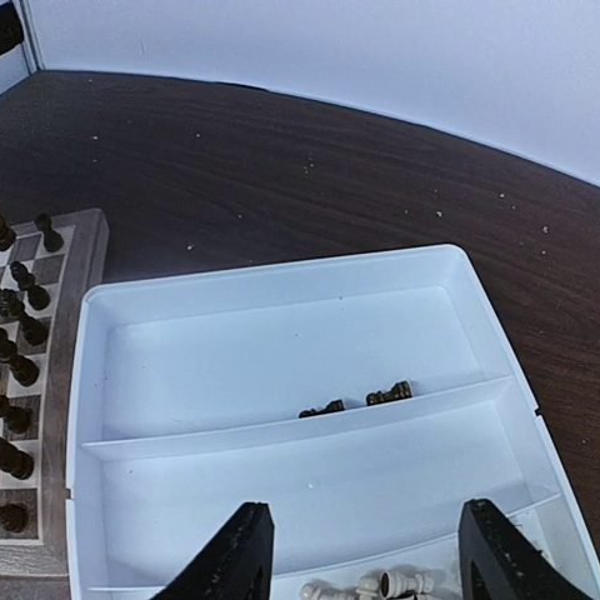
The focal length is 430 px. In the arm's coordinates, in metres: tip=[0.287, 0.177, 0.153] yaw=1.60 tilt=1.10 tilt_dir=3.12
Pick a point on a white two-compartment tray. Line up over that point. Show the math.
White two-compartment tray: pixel (196, 374)
Spot straight below the gripper: (341, 559)
Offset right in the image ≈ -0.097 m
Offset up in the image ≈ 0.110 m
Image right, in the arm's axes = (cos(yaw), sin(yaw)) = (cos(1.60), sin(1.60)) = (-0.029, 1.000)
Image up, in the arm's axes = (-sin(yaw), cos(yaw)) = (-1.000, -0.029)
Move = offset right × image right + offset up × image up = -0.097 × (-0.029, 1.000) + 0.110 × (-1.000, -0.029) = (-0.107, -0.100) m
Target = tip + move = (0.287, 0.177) + (-0.107, -0.100) = (0.180, 0.077) m
Length of the move = √((-0.107)² + (-0.100)²) = 0.146 m
Lined up before moving (within 0.02 m)? 0.146 ≥ 0.02, so no
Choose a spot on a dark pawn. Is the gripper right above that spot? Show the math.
Dark pawn: pixel (51, 240)
Spot straight below the gripper: (341, 559)
Offset right in the image ≈ -0.238 m
Offset up in the image ≈ 0.193 m
Image right, in the arm's axes = (cos(yaw), sin(yaw)) = (cos(1.60), sin(1.60)) = (-0.029, 1.000)
Image up, in the arm's axes = (-sin(yaw), cos(yaw)) = (-1.000, -0.029)
Move = offset right × image right + offset up × image up = -0.238 × (-0.029, 1.000) + 0.193 × (-1.000, -0.029) = (-0.186, -0.244) m
Target = tip + move = (0.287, 0.177) + (-0.186, -0.244) = (0.101, -0.067) m
Length of the move = √((-0.186)² + (-0.244)²) = 0.307 m
Lined up (within 0.02 m)? 0.307 ≥ 0.02, so no
